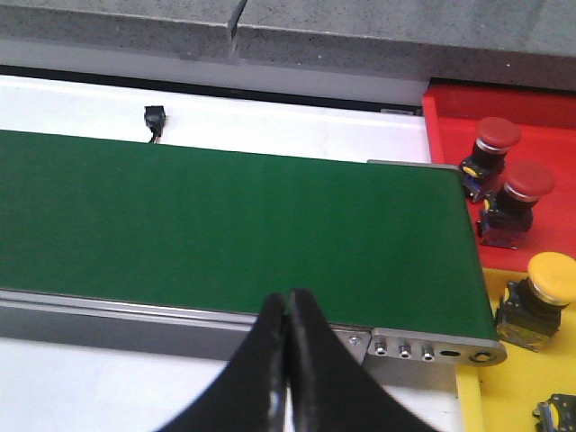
Input: the camera and the spot at pixel (346,249) less than 200 millimetres apart? Write 1 for yes and 0 for no.
Output: 0
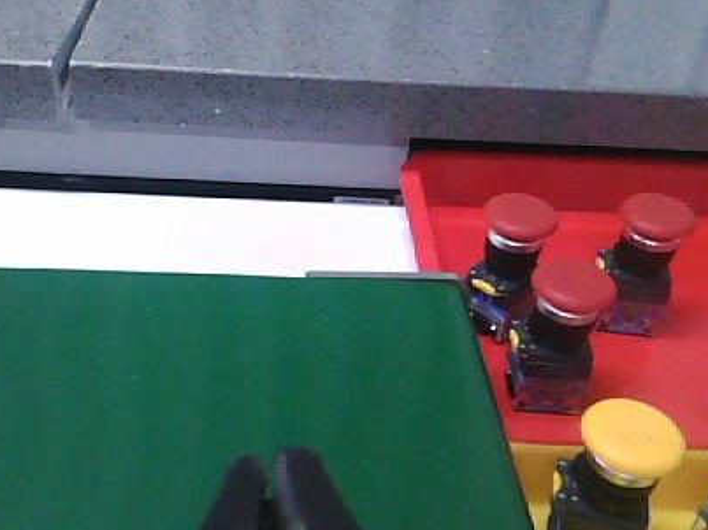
Input: the camera and the spot at pixel (7,190) less than 1000 millimetres apart? Write 1 for yes and 0 for no.
Output: 1
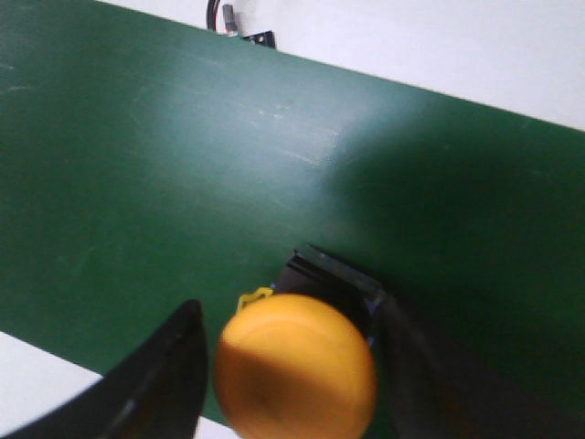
Input: the camera and the spot at pixel (142,80) less than 90 millimetres apart? Write 1 for yes and 0 for no.
Output: 0
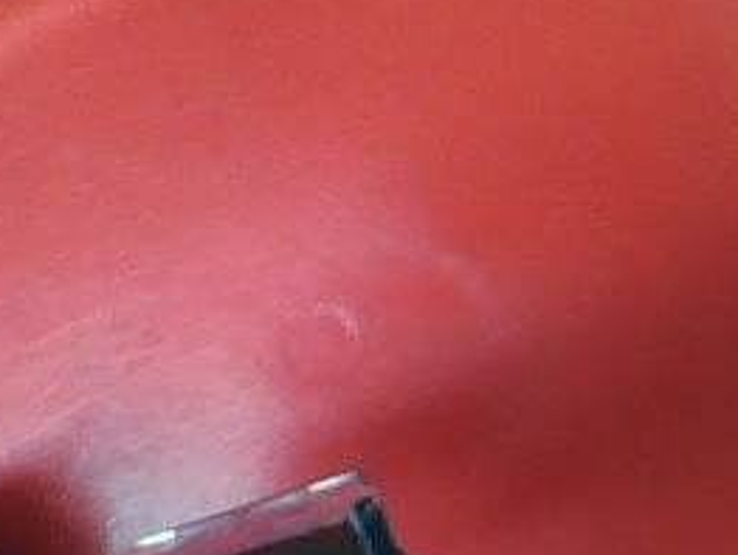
Input: the camera and the spot at pixel (60,328) less than 500 millimetres apart? Write 1 for yes and 0 for no.
Output: 1
